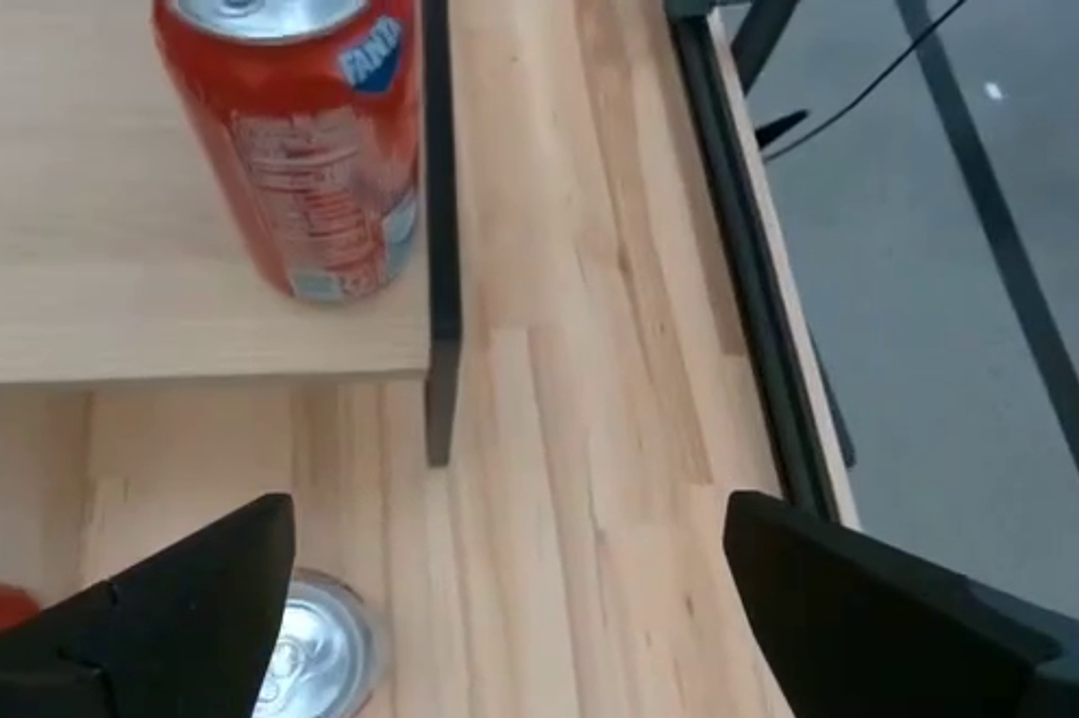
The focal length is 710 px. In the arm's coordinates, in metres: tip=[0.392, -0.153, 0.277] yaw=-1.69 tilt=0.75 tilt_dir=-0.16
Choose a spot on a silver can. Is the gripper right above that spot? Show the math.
Silver can: at (329, 662)
Where the gripper would land: (449, 637)
Error right in the picture ~ -0.047 m
Error up in the picture ~ -0.016 m
Picture right, in the arm's axes = (cos(yaw), sin(yaw)) = (cos(-1.69), sin(-1.69)) = (-0.119, -0.993)
Picture up, in the arm's axes = (-sin(yaw), cos(yaw)) = (0.993, -0.119)
Move = error right * picture right + error up * picture up = -0.047 * (-0.119, -0.993) + (-0.016) * (0.993, -0.119) = (-0.010, 0.049) m
Target = tip + move = (0.392, -0.153) + (-0.010, 0.049) = (0.382, -0.104) m
Length of the move = sqrt((-0.010)**2 + 0.049**2) = 0.050 m
Lined up (within 0.02 m)? 0.050 >= 0.02, so no
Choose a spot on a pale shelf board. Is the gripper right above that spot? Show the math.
Pale shelf board: at (1, 242)
Where the gripper would land: (449, 637)
Error right in the picture ~ -0.184 m
Error up in the picture ~ 0.138 m
Picture right, in the arm's axes = (cos(yaw), sin(yaw)) = (cos(-1.69), sin(-1.69)) = (-0.119, -0.993)
Picture up, in the arm's axes = (-sin(yaw), cos(yaw)) = (0.993, -0.119)
Move = error right * picture right + error up * picture up = -0.184 * (-0.119, -0.993) + 0.138 * (0.993, -0.119) = (0.159, 0.166) m
Target = tip + move = (0.392, -0.153) + (0.159, 0.166) = (0.551, 0.013) m
Length of the move = sqrt(0.159**2 + 0.166**2) = 0.230 m
Lined up (within 0.02 m)? 0.230 >= 0.02, so no
